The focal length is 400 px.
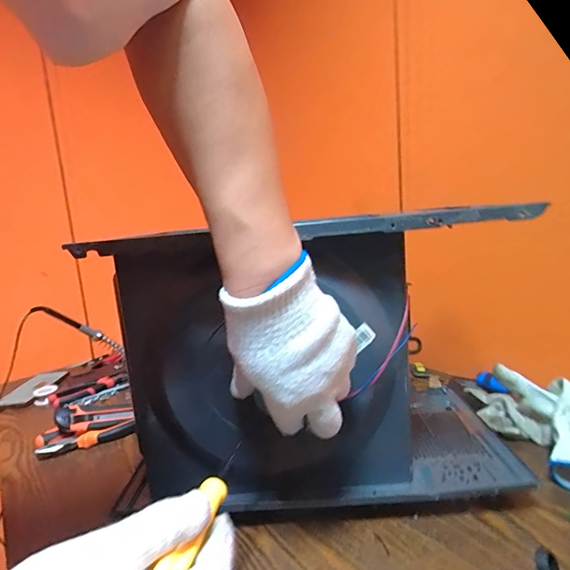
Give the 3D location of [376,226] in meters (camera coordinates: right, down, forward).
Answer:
(0.079, -0.050, 0.343)

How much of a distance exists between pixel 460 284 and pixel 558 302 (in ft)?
0.442

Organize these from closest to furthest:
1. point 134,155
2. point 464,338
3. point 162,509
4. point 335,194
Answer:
point 162,509 < point 134,155 < point 464,338 < point 335,194

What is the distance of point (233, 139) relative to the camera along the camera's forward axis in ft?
0.886

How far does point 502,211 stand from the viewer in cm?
32.7

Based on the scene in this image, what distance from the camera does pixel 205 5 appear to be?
10.83 inches

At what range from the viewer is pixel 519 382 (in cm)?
51.6

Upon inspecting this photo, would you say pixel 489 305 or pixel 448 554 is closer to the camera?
pixel 448 554

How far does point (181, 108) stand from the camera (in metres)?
0.283

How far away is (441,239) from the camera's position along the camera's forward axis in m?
0.550

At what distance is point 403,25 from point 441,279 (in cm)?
51.0

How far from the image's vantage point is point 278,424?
346mm

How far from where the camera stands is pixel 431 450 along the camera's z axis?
0.469 metres

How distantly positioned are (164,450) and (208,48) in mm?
388

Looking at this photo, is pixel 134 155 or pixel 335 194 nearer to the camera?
pixel 134 155

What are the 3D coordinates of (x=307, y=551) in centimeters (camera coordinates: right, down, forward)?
(2.1, 25.5, 38.0)

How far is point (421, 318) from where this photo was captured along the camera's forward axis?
0.741 m

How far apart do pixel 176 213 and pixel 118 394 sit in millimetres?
558

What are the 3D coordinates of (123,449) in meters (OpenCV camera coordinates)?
(-0.243, 0.248, 0.600)

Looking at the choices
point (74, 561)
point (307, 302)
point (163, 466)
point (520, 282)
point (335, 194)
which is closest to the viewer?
point (74, 561)

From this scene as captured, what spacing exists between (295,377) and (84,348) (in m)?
0.800

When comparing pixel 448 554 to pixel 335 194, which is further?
pixel 335 194

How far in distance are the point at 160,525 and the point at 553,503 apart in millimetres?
392
